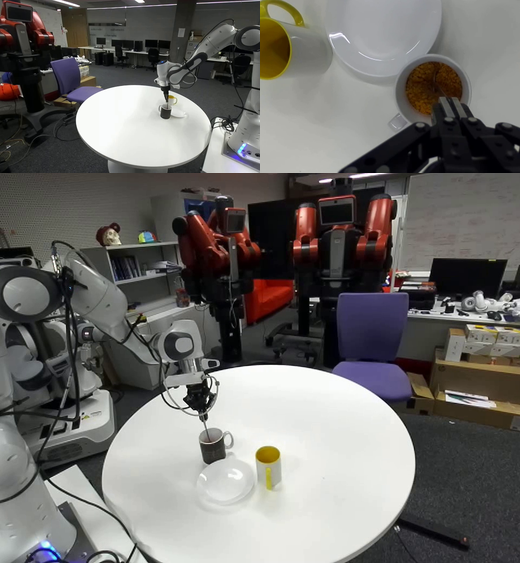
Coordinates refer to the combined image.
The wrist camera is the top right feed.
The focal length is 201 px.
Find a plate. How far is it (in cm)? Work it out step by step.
Pixel: (385, 19)
Edge pixels: (327, 32), (438, 32)
Apparent span = 438 - 327 = 111 px
True span ≈ 18.9 cm
Depth = focal length * true span / apparent span = 201 * 18.9 / 111 = 34.2 cm
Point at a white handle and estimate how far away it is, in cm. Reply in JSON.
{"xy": [397, 123], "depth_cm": 33.8}
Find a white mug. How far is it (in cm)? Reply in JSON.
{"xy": [308, 53], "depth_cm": 28.7}
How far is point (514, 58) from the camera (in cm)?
29.9
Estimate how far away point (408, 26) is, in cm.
32.0
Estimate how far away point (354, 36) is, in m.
0.334
